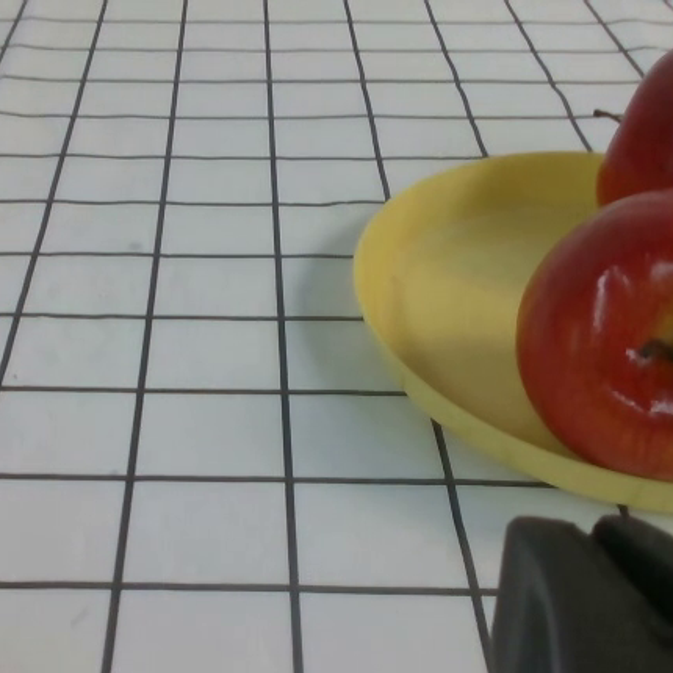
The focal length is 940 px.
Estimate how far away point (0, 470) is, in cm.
29.4
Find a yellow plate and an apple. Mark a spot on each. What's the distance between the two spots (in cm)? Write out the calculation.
Yellow plate: pixel (448, 257), depth ≈ 37.0 cm
Apple: pixel (619, 321), depth ≈ 25.0 cm
Gap across the image ≈ 3.7 cm
Depth gap = 37.0 - 25.0 = 12.0 cm
Distance = √(gap across the image² + depth gap²) = √(3.7² + 12.0²) = 12.6 cm
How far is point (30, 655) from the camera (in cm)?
24.5
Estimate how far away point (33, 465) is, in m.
0.295
